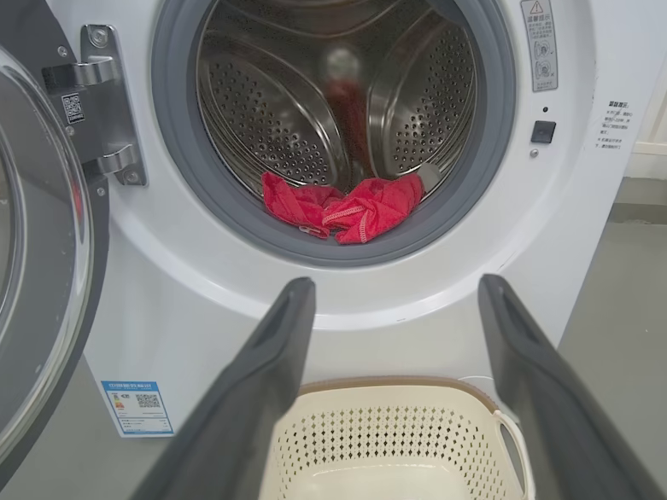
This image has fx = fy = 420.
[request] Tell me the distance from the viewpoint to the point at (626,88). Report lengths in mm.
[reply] 359 mm
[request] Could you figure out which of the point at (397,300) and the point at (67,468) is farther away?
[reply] the point at (67,468)
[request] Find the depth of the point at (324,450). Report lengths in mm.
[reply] 589 mm
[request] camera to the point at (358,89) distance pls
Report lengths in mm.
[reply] 733 mm
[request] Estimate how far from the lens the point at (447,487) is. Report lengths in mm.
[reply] 558 mm
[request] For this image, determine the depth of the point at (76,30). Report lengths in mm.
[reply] 373 mm
